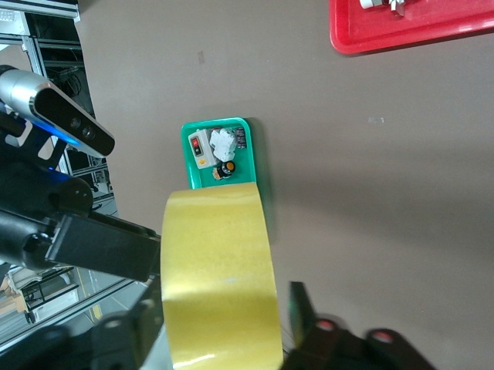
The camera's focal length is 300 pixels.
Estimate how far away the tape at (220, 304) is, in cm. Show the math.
Actual span ≈ 5.0 cm
Edge pixels: (162, 288), (273, 274)
Apparent span = sqrt((273 - 162)^2 + (288 - 274)^2) = 112 px
Distance = focal length * actual span / apparent span = 300 * 5.0 / 112 = 13.4 cm
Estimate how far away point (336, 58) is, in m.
0.564
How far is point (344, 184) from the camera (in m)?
0.624
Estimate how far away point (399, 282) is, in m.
0.602
